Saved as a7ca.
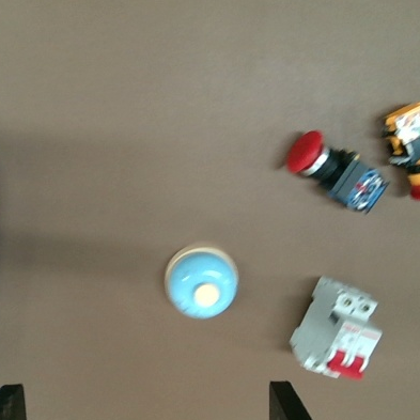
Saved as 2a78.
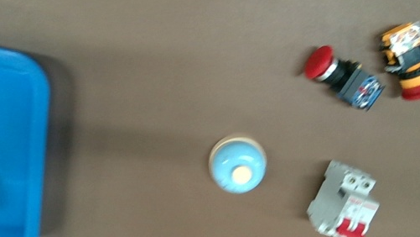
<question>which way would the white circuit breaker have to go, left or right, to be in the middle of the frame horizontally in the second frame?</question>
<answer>left</answer>
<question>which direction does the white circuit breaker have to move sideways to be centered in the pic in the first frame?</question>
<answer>left</answer>
